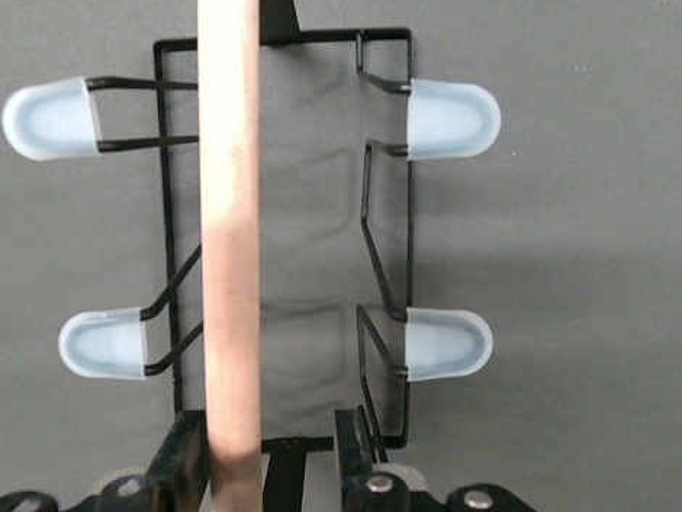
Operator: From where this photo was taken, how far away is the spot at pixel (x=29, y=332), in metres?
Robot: Approx. 0.312 metres.
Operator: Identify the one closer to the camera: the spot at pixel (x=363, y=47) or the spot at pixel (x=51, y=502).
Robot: The spot at pixel (x=51, y=502).
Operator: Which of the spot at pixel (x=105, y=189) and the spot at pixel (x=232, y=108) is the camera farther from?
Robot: The spot at pixel (x=105, y=189).
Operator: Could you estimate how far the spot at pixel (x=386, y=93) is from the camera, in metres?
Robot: Approx. 0.294 metres.
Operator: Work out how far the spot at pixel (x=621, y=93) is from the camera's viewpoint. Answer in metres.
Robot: Approx. 0.298 metres.
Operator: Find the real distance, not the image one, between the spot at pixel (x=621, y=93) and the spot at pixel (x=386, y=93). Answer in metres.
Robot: Approx. 0.121 metres.
